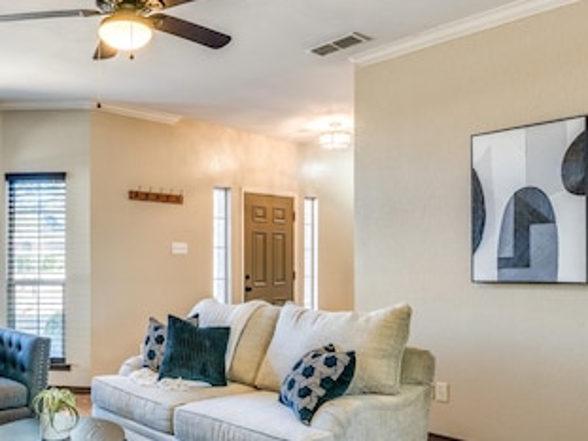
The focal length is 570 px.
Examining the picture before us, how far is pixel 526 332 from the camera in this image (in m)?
3.77

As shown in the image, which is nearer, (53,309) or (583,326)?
(583,326)

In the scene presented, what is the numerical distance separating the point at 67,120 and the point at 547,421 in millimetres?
4600

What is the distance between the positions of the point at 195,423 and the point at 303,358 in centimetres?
64

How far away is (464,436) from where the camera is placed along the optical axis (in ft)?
13.0

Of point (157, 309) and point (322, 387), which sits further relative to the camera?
point (157, 309)

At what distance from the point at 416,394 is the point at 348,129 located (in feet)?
13.4

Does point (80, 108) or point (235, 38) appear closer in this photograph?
point (235, 38)

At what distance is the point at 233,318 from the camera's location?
367 centimetres

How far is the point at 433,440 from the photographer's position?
407 cm

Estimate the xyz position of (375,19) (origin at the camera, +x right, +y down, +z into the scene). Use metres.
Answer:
(0.47, -1.26, 3.93)

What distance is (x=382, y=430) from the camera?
2813mm

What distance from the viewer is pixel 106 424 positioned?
2724 millimetres

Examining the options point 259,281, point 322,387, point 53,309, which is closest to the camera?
point 322,387

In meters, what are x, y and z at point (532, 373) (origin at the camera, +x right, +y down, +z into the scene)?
(1.40, 0.95, 3.73)

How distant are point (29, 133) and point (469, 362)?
4.32m

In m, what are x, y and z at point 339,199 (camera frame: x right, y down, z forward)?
(0.50, -0.23, 7.32)

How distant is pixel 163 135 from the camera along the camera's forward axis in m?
6.05

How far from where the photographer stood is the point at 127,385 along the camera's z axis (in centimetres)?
330

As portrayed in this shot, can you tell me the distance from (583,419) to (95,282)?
3.97m

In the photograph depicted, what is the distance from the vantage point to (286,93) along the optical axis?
5406mm

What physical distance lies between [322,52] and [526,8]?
1283 mm

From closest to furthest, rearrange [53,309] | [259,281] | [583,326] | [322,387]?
1. [322,387]
2. [583,326]
3. [53,309]
4. [259,281]
